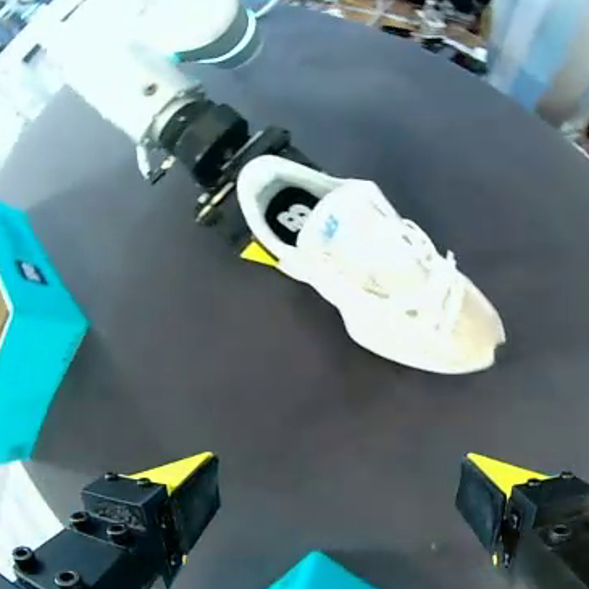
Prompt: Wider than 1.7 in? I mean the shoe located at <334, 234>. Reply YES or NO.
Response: YES

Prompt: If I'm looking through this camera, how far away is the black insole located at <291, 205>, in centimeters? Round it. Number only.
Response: 33

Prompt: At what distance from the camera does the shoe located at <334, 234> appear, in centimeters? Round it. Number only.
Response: 26

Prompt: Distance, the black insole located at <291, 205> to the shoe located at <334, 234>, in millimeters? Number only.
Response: 98

